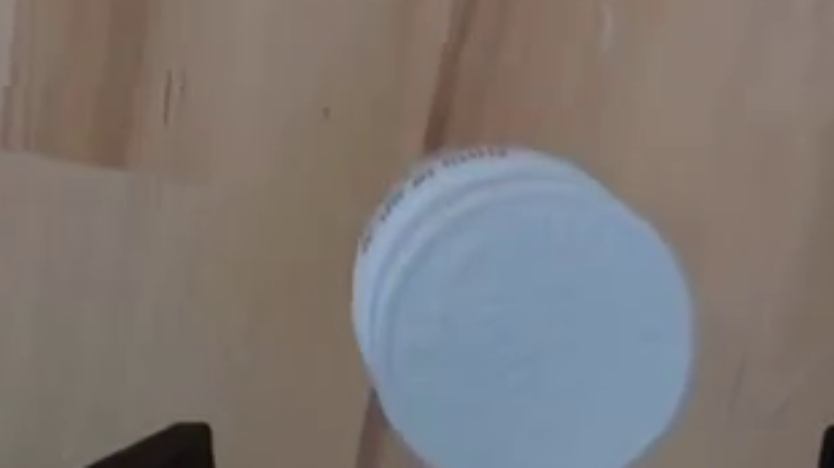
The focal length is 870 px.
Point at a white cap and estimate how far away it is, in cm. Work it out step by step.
Pixel: (520, 302)
Edge pixels: (403, 437), (629, 210)
Span in the image = √((629 − 403)² + (437 − 210)²) = 320 px
Physical span ≈ 4.2 cm
Depth = focal length × physical span / span in the image = 870 × 4.2 / 320 = 11.4 cm
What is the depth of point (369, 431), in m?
0.215
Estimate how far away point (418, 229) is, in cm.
11.5
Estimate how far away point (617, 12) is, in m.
0.199
